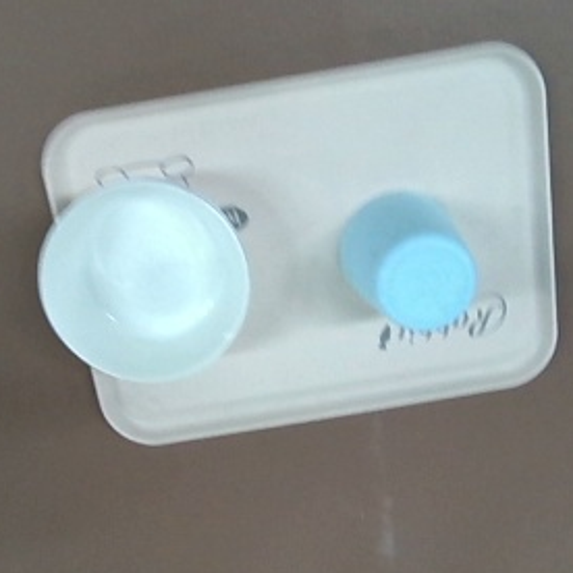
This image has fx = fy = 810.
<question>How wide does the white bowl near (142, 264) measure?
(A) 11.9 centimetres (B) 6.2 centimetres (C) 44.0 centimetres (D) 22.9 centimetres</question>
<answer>A</answer>
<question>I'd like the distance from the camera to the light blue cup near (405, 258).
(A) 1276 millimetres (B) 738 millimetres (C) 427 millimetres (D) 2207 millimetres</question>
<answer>C</answer>
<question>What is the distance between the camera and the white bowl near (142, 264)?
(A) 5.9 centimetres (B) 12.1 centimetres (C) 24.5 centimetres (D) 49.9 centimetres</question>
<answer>D</answer>
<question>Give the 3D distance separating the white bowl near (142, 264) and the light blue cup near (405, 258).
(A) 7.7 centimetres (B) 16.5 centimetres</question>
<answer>B</answer>
